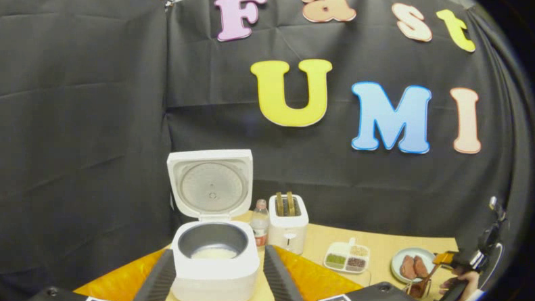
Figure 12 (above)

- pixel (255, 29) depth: 0.907 m.
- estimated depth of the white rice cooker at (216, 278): 0.420 m.
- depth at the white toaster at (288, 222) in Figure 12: 0.686 m.
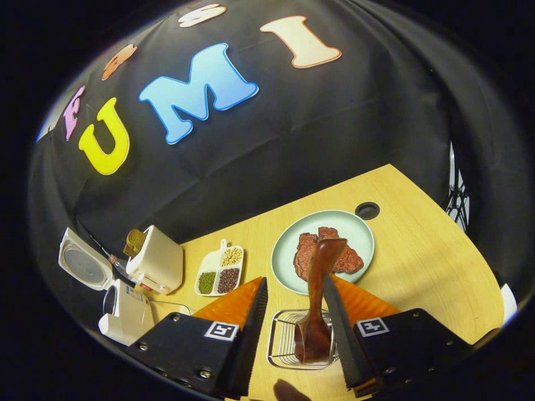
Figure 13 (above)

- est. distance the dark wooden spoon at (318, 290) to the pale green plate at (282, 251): 0.226 m.
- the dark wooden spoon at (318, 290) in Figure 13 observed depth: 0.127 m.
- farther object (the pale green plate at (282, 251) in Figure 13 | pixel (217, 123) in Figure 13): Pixel (217, 123) in Figure 13.
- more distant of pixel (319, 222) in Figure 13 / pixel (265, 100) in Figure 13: Pixel (265, 100) in Figure 13.
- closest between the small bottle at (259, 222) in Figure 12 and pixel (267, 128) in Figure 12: The small bottle at (259, 222) in Figure 12.
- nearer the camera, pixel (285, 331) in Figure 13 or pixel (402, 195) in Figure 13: Pixel (285, 331) in Figure 13.
